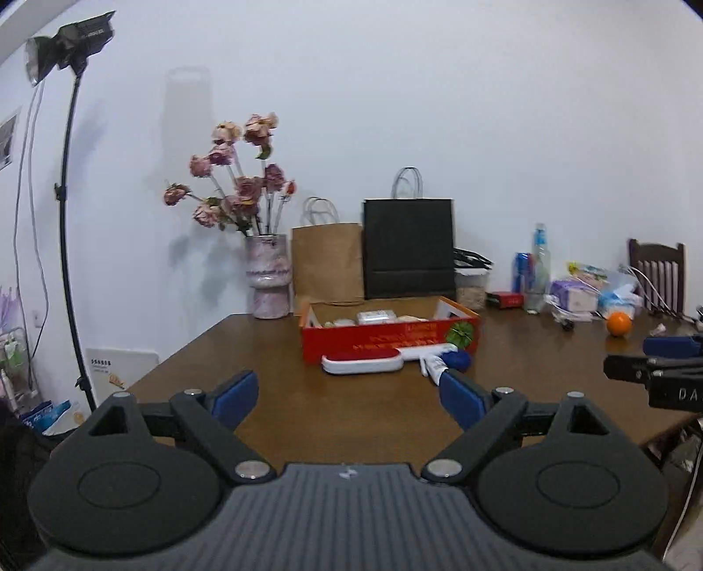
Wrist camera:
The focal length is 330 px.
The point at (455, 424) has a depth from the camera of 14.1 inches.
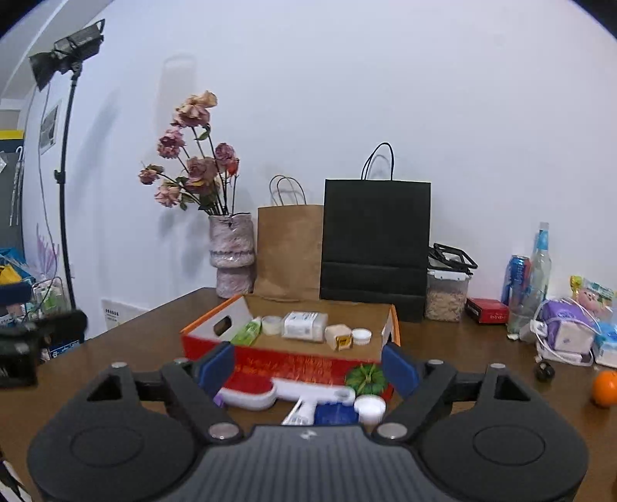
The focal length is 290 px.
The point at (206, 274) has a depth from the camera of 37.7 inches.
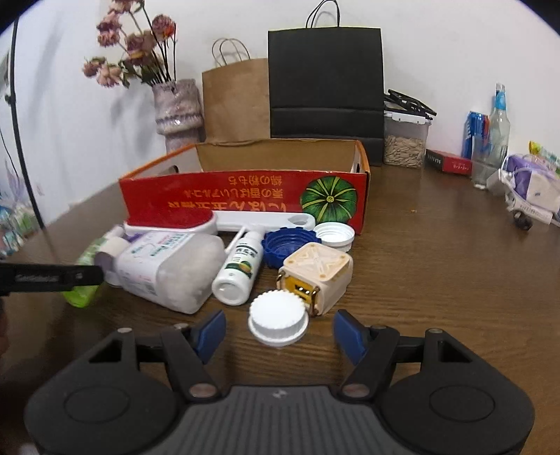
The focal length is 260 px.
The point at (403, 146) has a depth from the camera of 19.9 inches.
